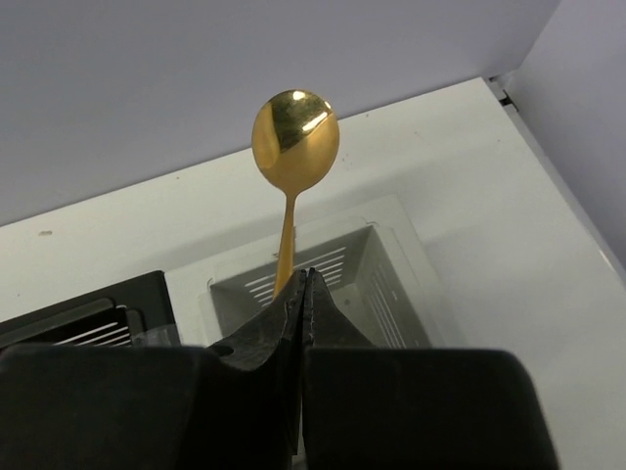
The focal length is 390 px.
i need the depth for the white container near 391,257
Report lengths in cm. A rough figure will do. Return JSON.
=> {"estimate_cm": 16}
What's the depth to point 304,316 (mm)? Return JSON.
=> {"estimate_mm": 99}
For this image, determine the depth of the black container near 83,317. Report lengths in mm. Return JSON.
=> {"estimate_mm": 151}
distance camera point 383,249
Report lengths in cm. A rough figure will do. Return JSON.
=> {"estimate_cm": 16}
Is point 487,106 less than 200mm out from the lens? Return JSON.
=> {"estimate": false}
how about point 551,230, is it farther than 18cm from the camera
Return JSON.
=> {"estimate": true}
